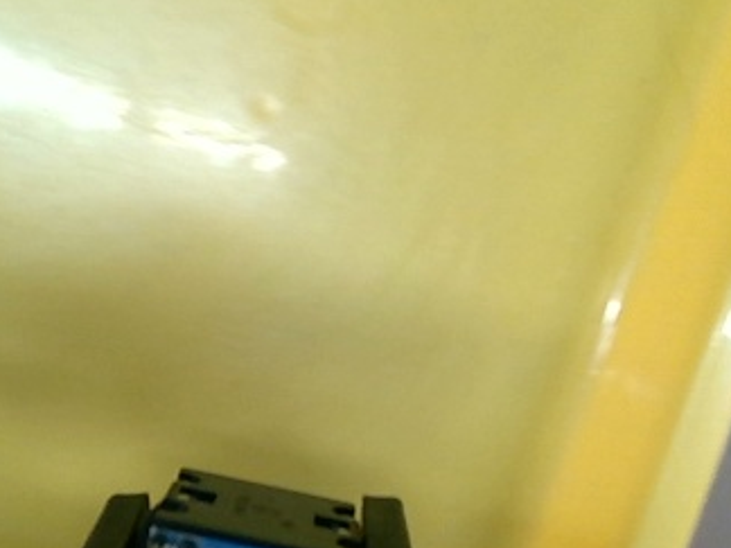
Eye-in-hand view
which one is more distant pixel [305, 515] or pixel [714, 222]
pixel [714, 222]

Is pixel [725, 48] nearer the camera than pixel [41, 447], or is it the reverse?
pixel [41, 447]

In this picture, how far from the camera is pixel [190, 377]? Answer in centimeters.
21.2 cm

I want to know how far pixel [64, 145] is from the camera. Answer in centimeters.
20.0 cm

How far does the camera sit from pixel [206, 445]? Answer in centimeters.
21.5 cm

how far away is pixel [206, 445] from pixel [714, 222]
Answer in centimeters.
14.0 cm

